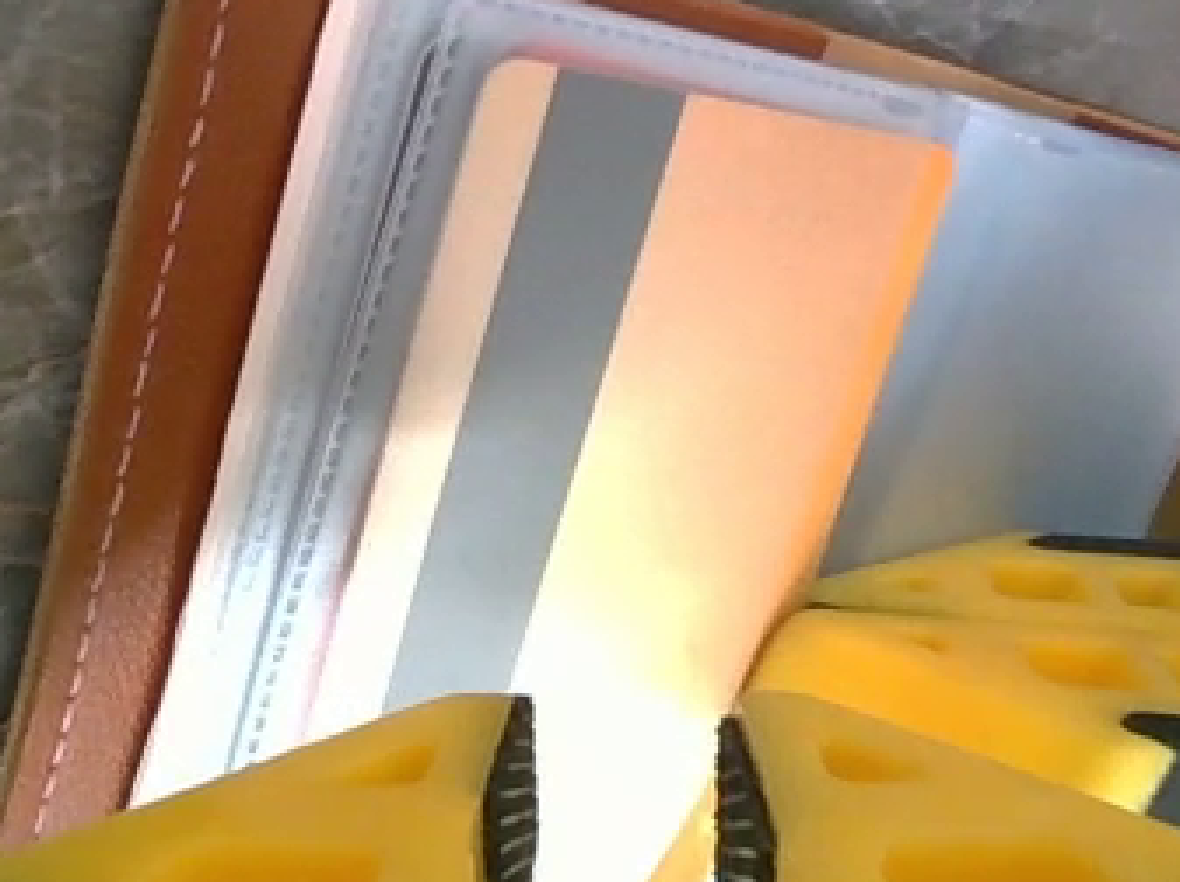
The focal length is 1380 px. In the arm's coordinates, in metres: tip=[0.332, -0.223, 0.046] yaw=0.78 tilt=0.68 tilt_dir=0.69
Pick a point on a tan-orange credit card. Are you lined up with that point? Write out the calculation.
Tan-orange credit card: pixel (695, 379)
Going straight down, the gripper lands at: (436, 567)
Error right in the image: about 0.025 m
Error up in the image: about 0.007 m
Image right, in the arm's axes = (cos(yaw), sin(yaw)) = (cos(0.78), sin(0.78)) = (0.711, 0.703)
Image up, in the arm's axes = (-sin(yaw), cos(yaw)) = (-0.703, 0.711)
Move = error right * image right + error up * image up = 0.025 * (0.711, 0.703) + 0.007 * (-0.703, 0.711) = (0.013, 0.023) m
Target = tip + move = (0.332, -0.223) + (0.013, 0.023) = (0.345, -0.200) m
Distance to move = sqrt(0.013^2 + 0.023^2) = 0.026 m
Lined up (within 0.02 m)? 0.026 >= 0.02, so no
